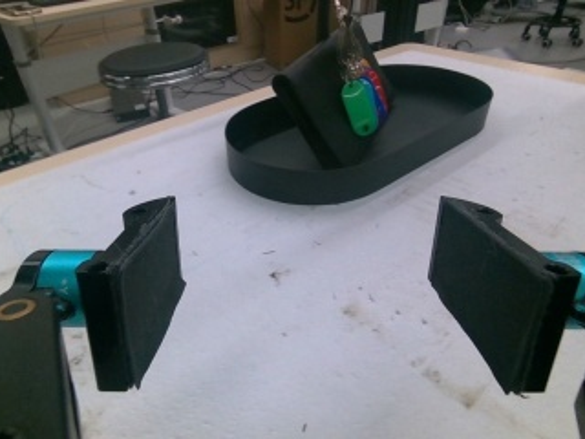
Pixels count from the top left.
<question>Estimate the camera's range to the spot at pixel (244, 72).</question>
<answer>It's about 261.1 centimetres away.</answer>
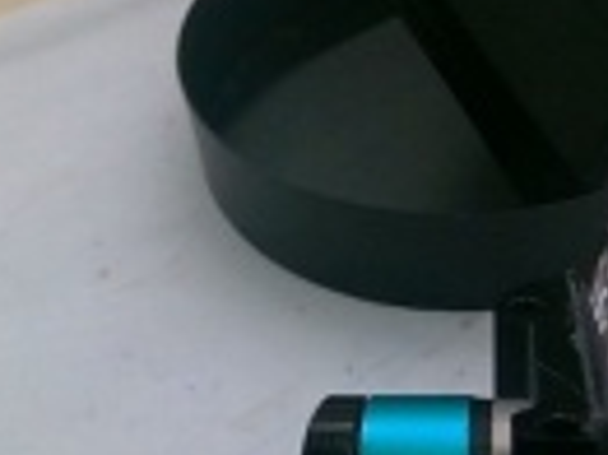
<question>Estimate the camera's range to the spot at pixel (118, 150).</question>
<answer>It's about 30.2 centimetres away.</answer>
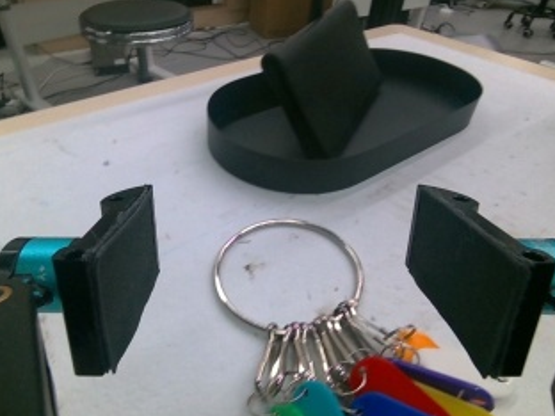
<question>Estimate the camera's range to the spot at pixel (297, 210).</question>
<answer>It's about 27.5 centimetres away.</answer>
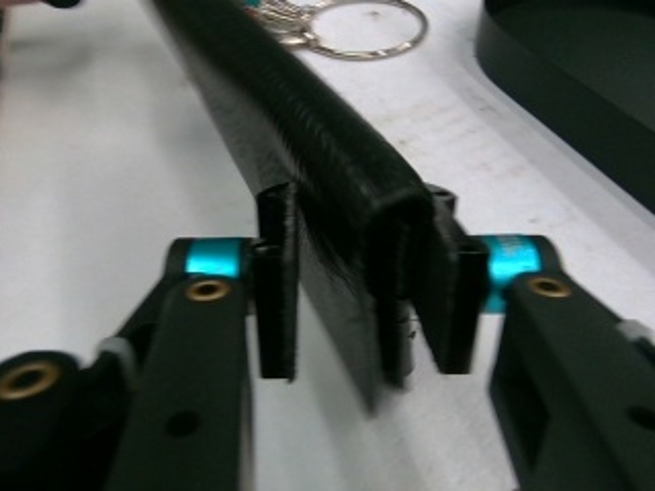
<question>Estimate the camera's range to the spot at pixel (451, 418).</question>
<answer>It's about 13.7 centimetres away.</answer>
